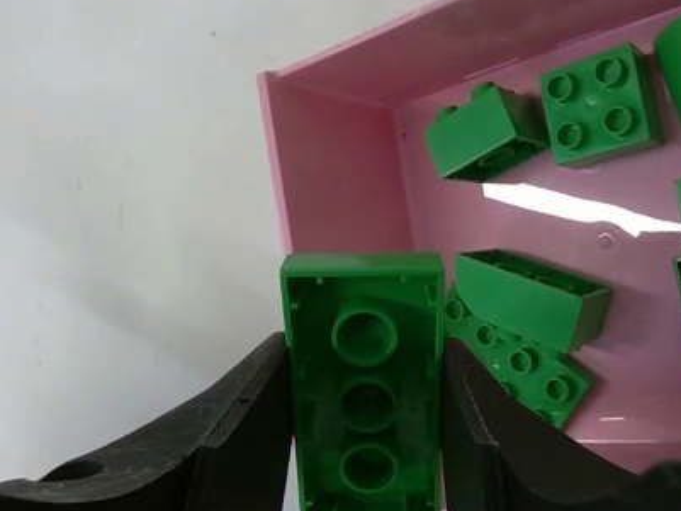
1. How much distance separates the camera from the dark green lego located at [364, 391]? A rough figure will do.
About 5 inches
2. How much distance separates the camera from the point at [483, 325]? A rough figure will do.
About 9 inches
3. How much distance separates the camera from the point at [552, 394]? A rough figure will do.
About 9 inches
